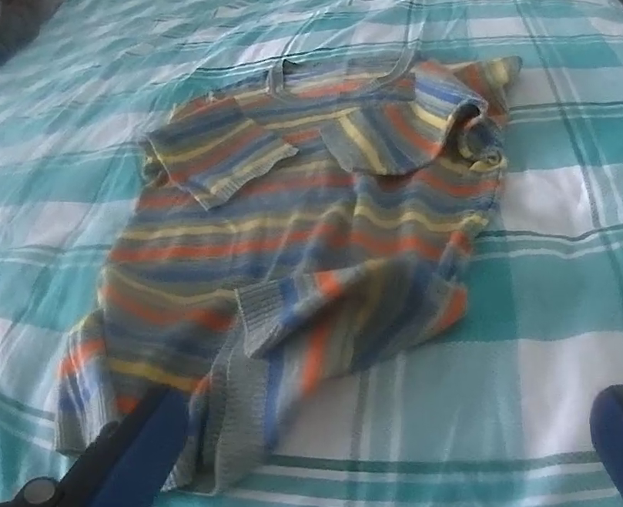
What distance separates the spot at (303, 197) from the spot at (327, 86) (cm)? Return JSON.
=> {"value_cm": 18.8}
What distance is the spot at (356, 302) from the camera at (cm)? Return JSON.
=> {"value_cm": 27.4}
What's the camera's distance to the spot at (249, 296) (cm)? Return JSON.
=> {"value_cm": 30.4}
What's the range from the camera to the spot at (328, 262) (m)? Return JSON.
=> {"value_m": 0.340}
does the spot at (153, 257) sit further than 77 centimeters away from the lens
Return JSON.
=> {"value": false}
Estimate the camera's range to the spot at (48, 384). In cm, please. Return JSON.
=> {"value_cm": 33.5}
